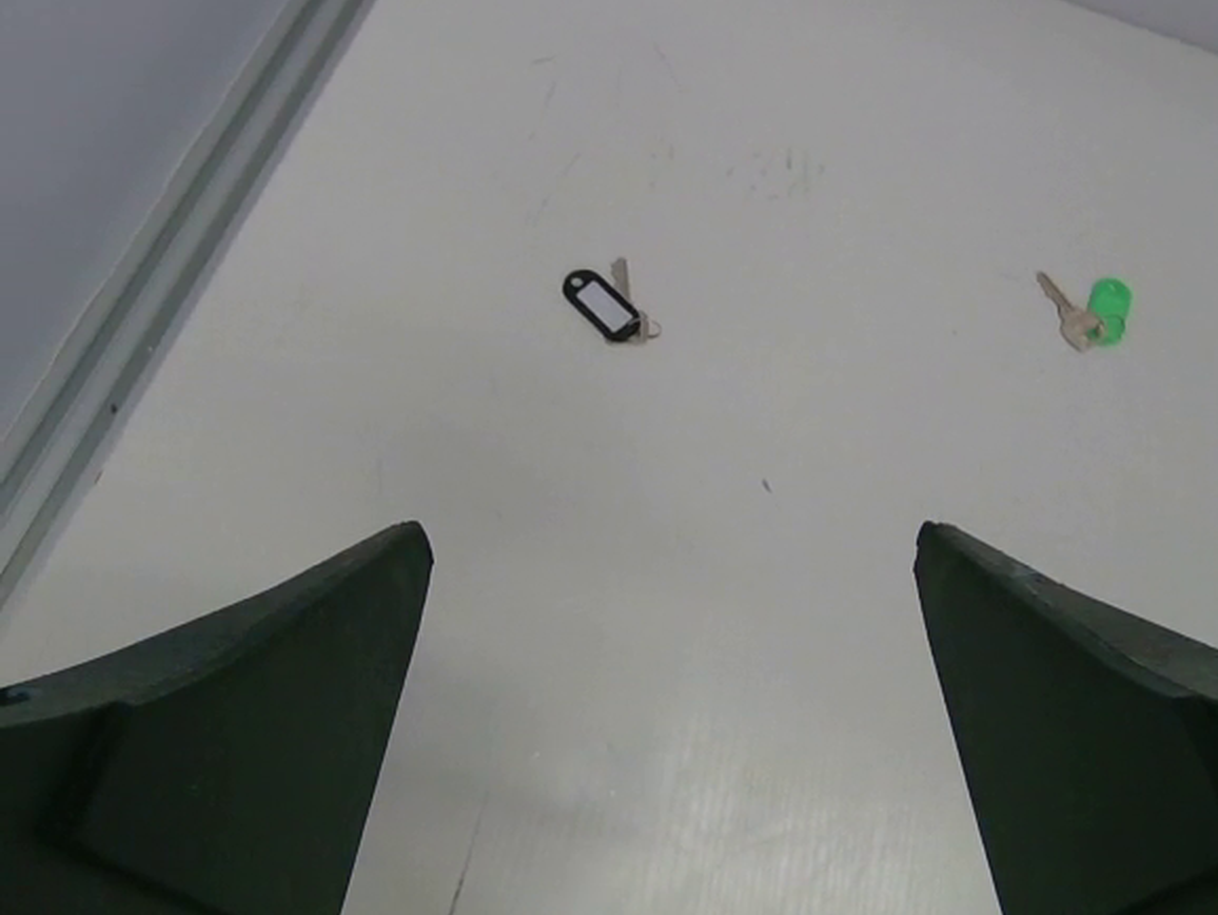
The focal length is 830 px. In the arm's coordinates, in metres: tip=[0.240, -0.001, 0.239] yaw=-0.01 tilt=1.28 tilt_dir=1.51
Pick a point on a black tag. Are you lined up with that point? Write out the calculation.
Black tag: at (605, 308)
Going straight down, the gripper lands at: (601, 682)
Offset right in the image ≈ -0.004 m
Offset up in the image ≈ 0.184 m
Image right, in the arm's axes = (cos(yaw), sin(yaw)) = (cos(-0.01), sin(-0.01)) = (1.000, -0.010)
Image up, in the arm's axes = (-sin(yaw), cos(yaw)) = (0.010, 1.000)
Move = offset right * image right + offset up * image up = -0.004 * (1.000, -0.010) + 0.184 * (0.010, 1.000) = (-0.002, 0.184) m
New position = tip + move = (0.240, -0.001) + (-0.002, 0.184) = (0.238, 0.183) m
Length of the move = sqrt((-0.002)^2 + 0.184^2) = 0.184 m
Lined up (within 0.02 m)? 0.184 >= 0.02, so no
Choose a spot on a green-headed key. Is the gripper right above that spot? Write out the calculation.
Green-headed key: at (1098, 310)
Going straight down, the gripper lands at: (601, 682)
Offset right in the image ≈ 0.283 m
Offset up in the image ≈ 0.212 m
Image right, in the arm's axes = (cos(yaw), sin(yaw)) = (cos(-0.01), sin(-0.01)) = (1.000, -0.010)
Image up, in the arm's axes = (-sin(yaw), cos(yaw)) = (0.010, 1.000)
Move = offset right * image right + offset up * image up = 0.283 * (1.000, -0.010) + 0.212 * (0.010, 1.000) = (0.285, 0.209) m
New position = tip + move = (0.240, -0.001) + (0.285, 0.209) = (0.525, 0.208) m
Length of the move = sqrt(0.285^2 + 0.209^2) = 0.353 m
Lined up (within 0.02 m)? 0.353 >= 0.02, so no
